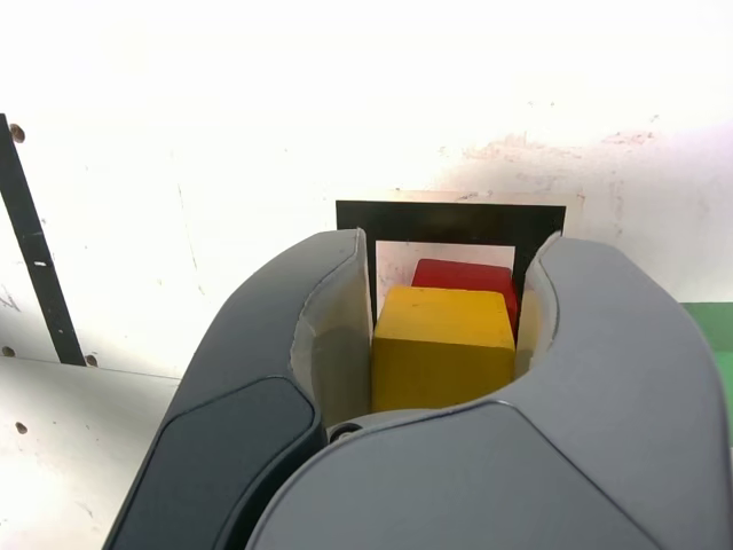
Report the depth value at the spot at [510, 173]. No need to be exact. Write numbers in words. eighteen centimetres
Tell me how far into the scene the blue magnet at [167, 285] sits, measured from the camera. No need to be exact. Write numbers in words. not in view
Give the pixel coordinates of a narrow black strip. [32, 264]
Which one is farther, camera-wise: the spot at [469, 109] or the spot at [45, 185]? the spot at [45, 185]
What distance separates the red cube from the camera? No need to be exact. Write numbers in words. nineteen centimetres
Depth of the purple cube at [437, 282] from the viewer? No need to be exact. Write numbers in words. can't see any purple cube
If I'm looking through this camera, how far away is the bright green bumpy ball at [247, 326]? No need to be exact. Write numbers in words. not visible
